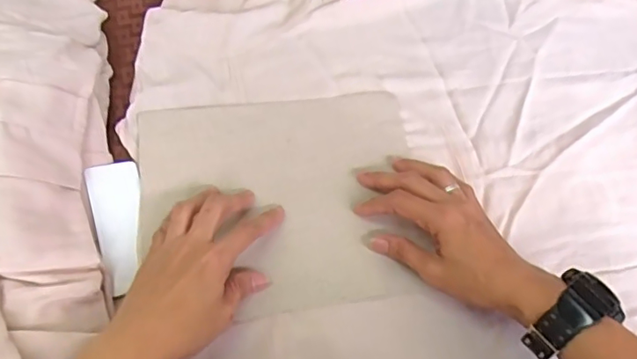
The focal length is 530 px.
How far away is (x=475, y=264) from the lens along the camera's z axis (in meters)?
0.404

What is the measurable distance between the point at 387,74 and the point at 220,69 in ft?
0.568

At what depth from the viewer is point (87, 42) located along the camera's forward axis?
0.510m

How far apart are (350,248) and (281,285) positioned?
0.228 feet

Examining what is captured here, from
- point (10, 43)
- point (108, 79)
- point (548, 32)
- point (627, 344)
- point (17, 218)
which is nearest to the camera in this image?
point (627, 344)

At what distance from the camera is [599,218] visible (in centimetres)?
48.8

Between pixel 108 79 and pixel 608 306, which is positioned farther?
pixel 108 79

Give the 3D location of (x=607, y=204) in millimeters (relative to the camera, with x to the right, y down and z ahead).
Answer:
(268, 23, 496)

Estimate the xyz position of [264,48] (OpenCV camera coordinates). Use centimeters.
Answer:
(-5.7, -13.8, 56.3)

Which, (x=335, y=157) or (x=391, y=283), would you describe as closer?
(x=391, y=283)

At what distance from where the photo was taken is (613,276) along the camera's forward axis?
464 mm

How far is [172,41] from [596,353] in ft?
1.497

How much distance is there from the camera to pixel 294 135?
1.703 ft

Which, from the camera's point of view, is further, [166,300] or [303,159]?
[303,159]

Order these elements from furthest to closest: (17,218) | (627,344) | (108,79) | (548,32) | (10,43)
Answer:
(548,32) → (108,79) → (10,43) → (17,218) → (627,344)

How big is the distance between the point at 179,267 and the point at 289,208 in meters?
0.129

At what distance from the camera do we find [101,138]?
0.493 m

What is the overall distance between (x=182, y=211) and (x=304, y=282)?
0.119 meters

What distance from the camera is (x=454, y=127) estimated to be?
531mm

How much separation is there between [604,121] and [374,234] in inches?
10.24

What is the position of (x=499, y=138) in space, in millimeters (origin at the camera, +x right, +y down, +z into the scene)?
(177, -40, 522)

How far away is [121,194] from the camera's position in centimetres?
47.8

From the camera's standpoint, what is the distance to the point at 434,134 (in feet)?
1.730
